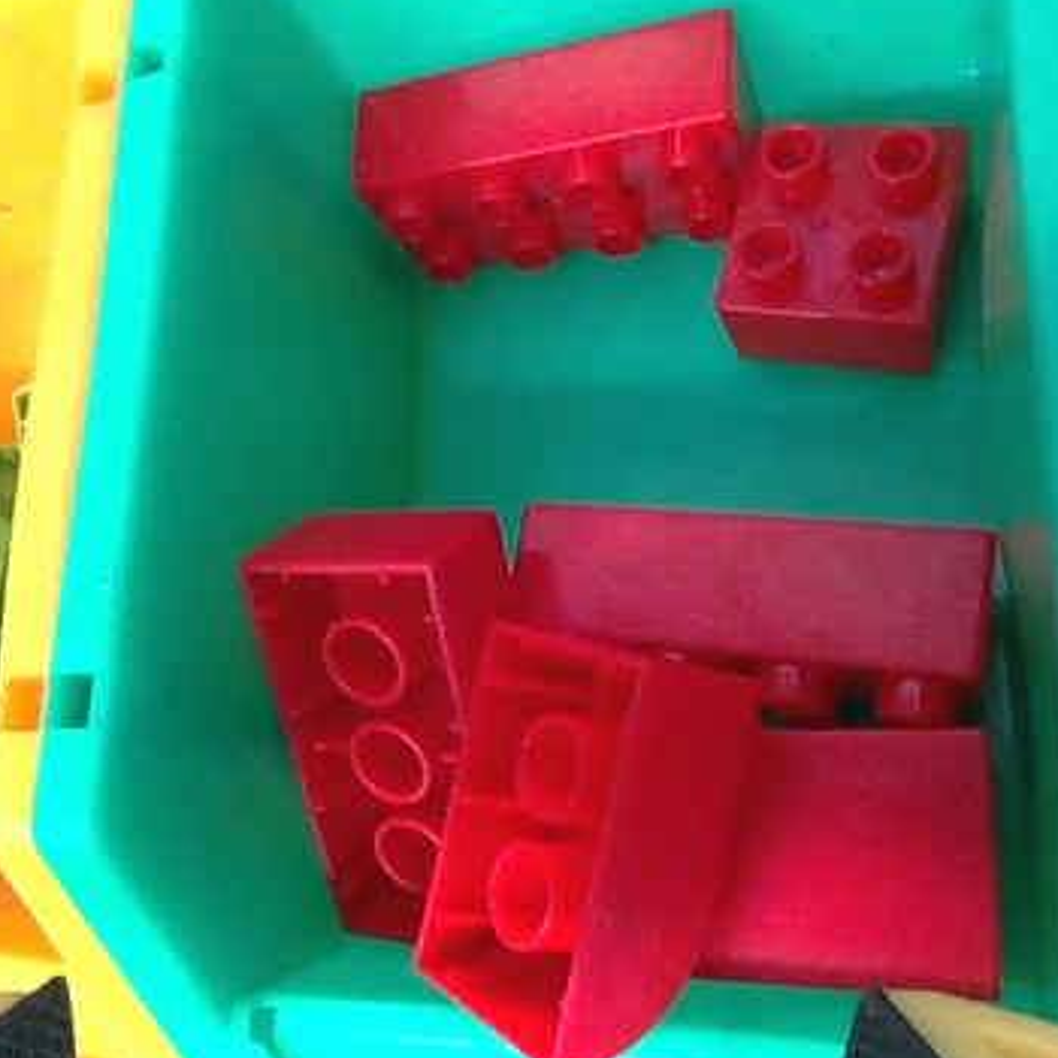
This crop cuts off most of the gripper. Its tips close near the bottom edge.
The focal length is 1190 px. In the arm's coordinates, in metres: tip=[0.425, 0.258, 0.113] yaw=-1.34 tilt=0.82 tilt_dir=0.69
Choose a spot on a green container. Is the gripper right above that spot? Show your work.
Green container: pixel (267, 225)
Spot straight below the gripper: (623, 1015)
Error right in the image ≈ -0.048 m
Error up in the image ≈ 0.111 m
Image right, in the arm's axes = (cos(yaw), sin(yaw)) = (cos(-1.34), sin(-1.34)) = (0.229, -0.973)
Image up, in the arm's axes = (-sin(yaw), cos(yaw)) = (0.973, 0.229)
Move = error right × image right + error up × image up = -0.048 × (0.229, -0.973) + 0.111 × (0.973, 0.229) = (0.097, 0.072) m
Target = tip + move = (0.425, 0.258) + (0.097, 0.072) = (0.522, 0.330) m
Length of the move = √(0.097² + 0.072²) = 0.121 m
Lined up (within 0.02 m)? 0.121 ≥ 0.02, so no
